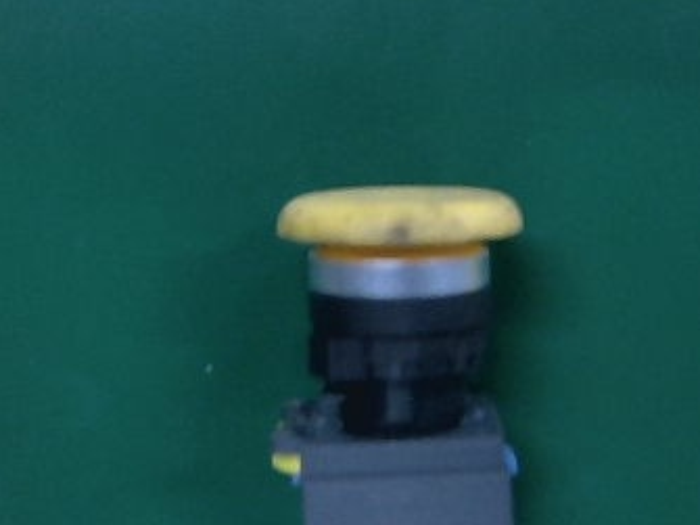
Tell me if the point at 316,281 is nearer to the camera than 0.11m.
No.
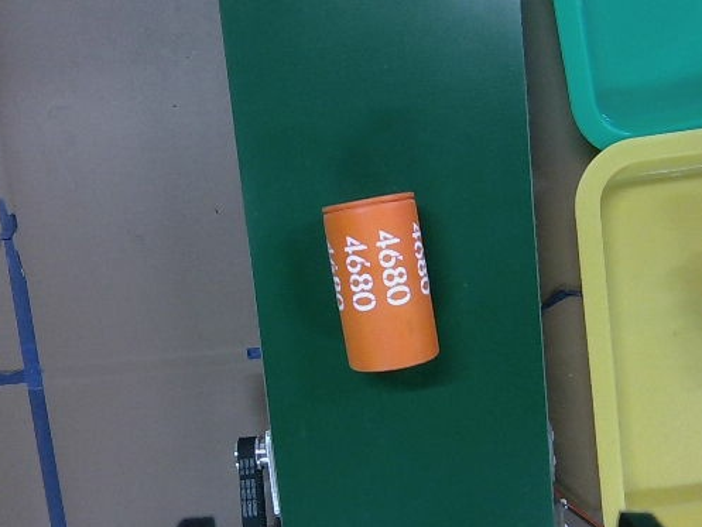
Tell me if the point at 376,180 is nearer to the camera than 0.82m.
Yes.
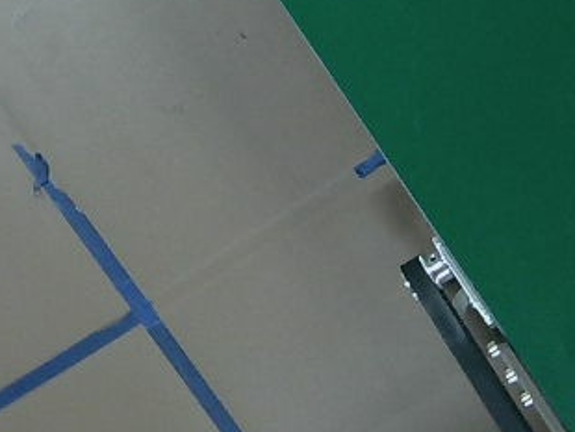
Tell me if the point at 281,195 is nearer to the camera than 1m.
Yes.
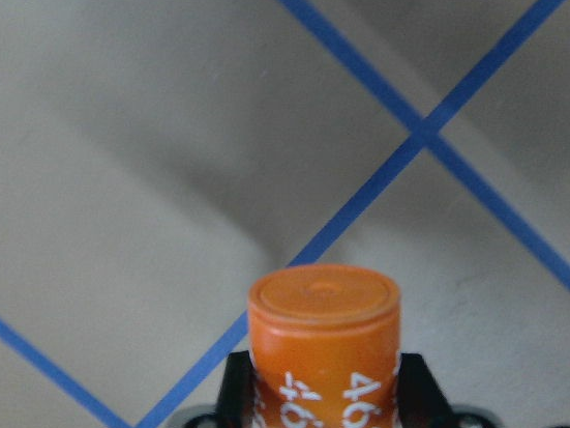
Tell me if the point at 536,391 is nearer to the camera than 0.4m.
Yes.
